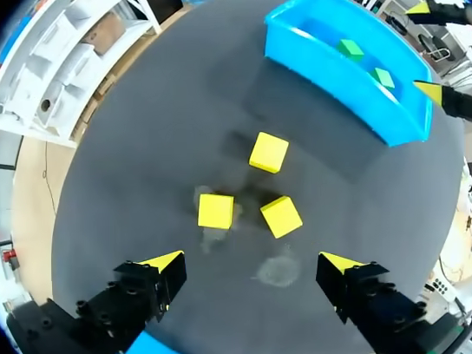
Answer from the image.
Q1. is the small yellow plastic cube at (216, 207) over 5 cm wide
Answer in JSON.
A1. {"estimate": false}

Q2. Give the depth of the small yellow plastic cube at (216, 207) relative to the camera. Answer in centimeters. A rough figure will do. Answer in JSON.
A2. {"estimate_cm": 17}

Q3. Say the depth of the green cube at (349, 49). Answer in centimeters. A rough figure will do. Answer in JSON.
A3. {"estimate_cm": 17}

